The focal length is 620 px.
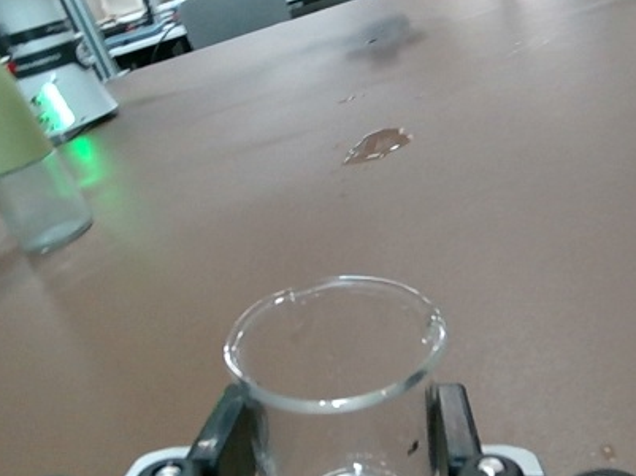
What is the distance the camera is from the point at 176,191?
66.8 centimetres

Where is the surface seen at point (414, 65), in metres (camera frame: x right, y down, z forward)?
(0.132, -0.235, 0.814)

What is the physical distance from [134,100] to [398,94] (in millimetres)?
764

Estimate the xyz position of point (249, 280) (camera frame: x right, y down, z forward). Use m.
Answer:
(-0.046, 0.028, 0.438)

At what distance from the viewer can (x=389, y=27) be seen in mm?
1121

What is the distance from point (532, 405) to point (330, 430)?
0.15m

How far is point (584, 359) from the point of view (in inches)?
10.37

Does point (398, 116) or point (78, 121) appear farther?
point (78, 121)

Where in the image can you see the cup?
(337, 360)

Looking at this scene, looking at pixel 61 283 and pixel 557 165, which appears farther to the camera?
pixel 61 283

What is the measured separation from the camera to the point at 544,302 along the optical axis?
30.6cm

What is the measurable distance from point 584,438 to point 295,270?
234mm

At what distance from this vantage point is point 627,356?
0.26 m

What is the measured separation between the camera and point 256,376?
16.0 centimetres

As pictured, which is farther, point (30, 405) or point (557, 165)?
point (557, 165)

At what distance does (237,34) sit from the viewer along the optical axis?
256.0cm

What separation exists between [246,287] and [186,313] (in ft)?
0.14

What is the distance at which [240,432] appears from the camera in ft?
0.48
